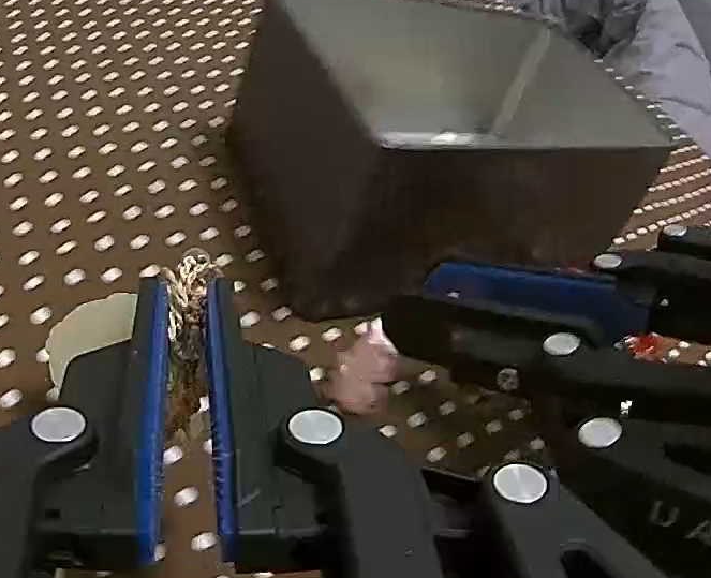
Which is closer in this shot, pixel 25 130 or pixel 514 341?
pixel 514 341

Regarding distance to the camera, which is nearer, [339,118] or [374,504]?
[374,504]

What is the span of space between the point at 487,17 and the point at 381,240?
13.2 centimetres

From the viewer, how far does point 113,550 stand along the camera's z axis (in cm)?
6.9

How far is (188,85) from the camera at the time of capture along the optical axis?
0.260 metres

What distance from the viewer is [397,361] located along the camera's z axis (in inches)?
7.96

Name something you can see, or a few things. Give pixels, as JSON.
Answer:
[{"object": "braided straw-coloured bracelet", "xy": [186, 330]}]

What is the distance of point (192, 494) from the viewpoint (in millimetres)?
149

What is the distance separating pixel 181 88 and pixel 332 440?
212mm

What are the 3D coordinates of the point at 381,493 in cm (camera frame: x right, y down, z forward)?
(0.4, 2.4, 7.5)

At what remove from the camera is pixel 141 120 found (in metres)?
0.234

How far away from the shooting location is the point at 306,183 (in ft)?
0.619

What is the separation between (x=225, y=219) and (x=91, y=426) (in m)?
0.144

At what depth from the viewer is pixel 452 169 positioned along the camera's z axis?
0.171m

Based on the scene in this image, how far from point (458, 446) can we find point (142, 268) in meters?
0.106

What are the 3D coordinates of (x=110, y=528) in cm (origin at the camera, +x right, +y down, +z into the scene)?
(-2.6, 2.8, 6.9)

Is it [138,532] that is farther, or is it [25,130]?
[25,130]

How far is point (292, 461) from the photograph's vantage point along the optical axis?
0.082 metres
